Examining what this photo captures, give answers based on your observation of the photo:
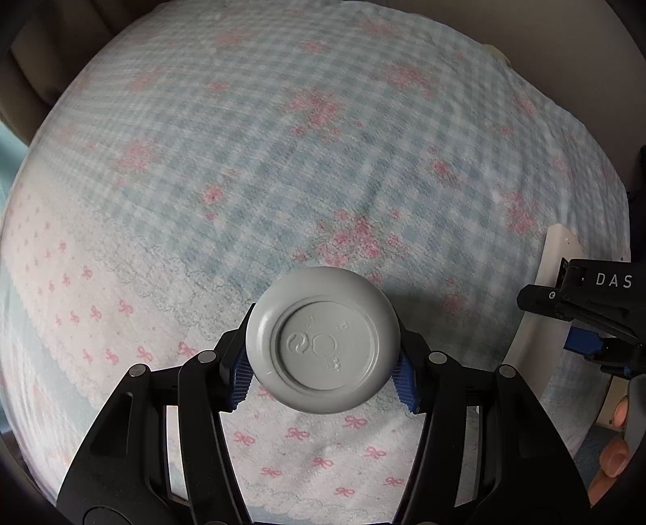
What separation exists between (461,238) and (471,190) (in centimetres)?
4.4

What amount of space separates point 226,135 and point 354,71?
5.12 inches

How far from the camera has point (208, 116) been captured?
0.565 ft

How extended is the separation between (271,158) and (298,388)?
0.479 ft

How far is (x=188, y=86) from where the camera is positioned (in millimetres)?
180

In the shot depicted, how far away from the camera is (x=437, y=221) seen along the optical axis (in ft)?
0.53

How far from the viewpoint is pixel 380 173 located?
0.17 meters

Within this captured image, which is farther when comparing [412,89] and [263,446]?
[412,89]

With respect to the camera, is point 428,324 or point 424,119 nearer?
point 428,324

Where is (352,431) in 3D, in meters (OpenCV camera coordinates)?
(0.019, 0.119, 0.131)

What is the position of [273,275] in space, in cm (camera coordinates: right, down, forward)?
(-3.1, 1.6, 15.1)

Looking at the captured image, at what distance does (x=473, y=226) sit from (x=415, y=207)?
5.0cm

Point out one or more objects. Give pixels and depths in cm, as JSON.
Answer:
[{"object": "checked floral bedspread", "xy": [282, 161], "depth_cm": 16.5}, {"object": "round grey container", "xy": [323, 339], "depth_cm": 8.2}]

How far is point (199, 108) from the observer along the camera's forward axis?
17.4cm

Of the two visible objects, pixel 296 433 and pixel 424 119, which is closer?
pixel 296 433

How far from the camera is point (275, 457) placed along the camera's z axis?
126mm

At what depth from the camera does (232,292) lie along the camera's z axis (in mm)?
148

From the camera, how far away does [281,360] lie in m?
0.08
